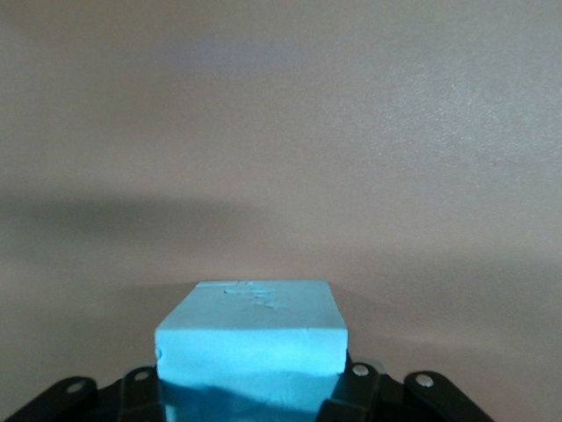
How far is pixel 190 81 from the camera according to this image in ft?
0.51

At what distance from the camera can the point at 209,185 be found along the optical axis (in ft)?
0.53

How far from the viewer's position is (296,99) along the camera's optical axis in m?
0.15

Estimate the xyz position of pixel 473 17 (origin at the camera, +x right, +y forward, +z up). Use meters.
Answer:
(0.084, 0.148, 0.086)

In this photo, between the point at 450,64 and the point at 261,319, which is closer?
the point at 261,319

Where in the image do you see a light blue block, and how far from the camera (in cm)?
(252, 344), 10.5 cm

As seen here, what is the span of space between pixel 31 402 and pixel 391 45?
18.5 cm

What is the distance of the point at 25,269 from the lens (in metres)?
0.17

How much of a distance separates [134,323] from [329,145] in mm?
131

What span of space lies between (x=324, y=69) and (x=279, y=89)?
22 millimetres

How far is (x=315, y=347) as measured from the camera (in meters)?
0.11

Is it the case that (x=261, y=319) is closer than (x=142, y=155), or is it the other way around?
(x=261, y=319)

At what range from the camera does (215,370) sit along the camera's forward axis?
107mm

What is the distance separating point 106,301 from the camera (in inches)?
6.70

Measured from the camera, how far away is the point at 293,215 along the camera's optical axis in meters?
0.16

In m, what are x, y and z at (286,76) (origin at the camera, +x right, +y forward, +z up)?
(0.002, 0.153, 0.062)

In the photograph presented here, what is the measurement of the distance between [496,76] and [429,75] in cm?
3.0

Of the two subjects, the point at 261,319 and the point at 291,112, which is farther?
the point at 291,112
